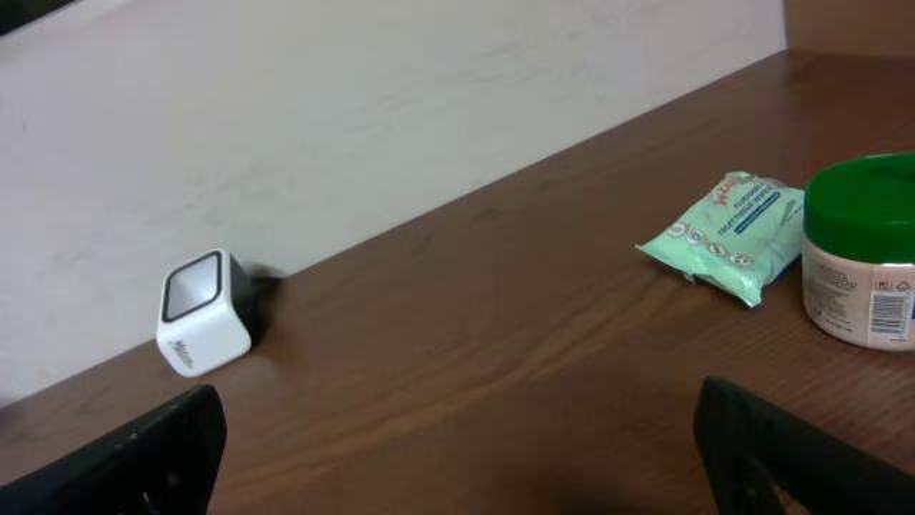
remaining gripper advance to the green-lidded jar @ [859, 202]:
14.4 centimetres
planar TCP move to the green-lidded jar:
Right 19.7 centimetres, up 0.2 centimetres
